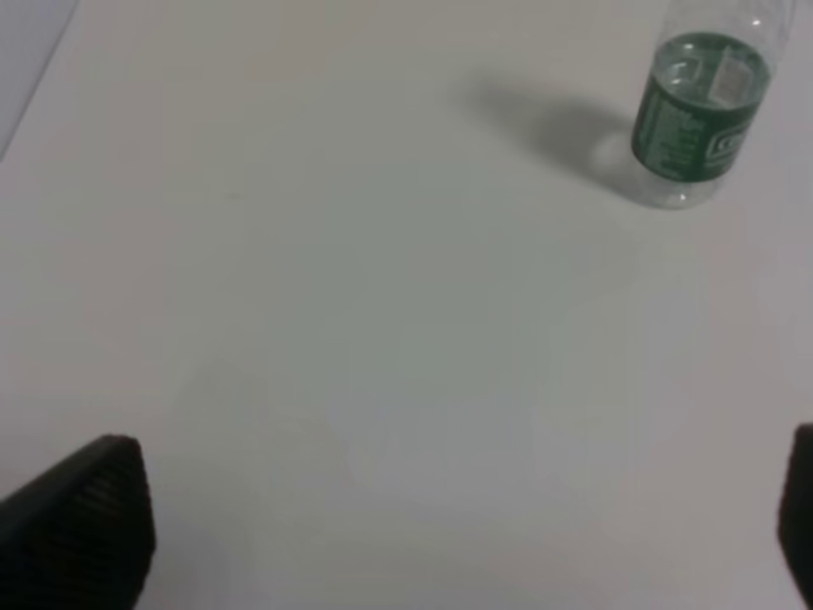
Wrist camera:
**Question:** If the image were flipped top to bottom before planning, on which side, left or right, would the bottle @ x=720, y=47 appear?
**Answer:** right

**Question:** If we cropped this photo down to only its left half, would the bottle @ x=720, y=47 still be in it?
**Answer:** no

